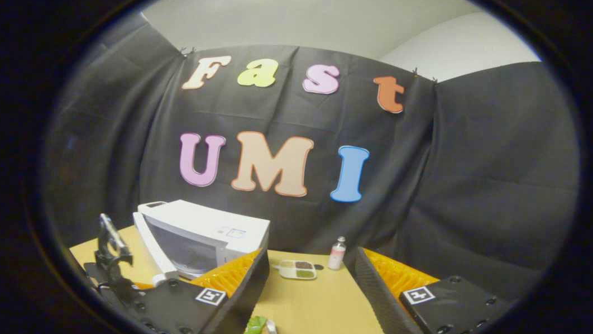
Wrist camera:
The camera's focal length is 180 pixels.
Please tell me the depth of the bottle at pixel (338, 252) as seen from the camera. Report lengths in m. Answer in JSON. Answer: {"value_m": 0.717}
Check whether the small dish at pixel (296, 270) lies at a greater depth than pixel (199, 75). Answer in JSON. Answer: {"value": false}
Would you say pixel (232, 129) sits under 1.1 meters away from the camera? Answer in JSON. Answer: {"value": true}
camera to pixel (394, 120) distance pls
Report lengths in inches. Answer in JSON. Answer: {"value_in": 33.6}
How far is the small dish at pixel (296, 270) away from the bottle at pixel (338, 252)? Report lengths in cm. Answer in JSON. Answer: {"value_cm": 21.1}
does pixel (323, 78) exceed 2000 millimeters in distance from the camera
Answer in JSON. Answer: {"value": false}
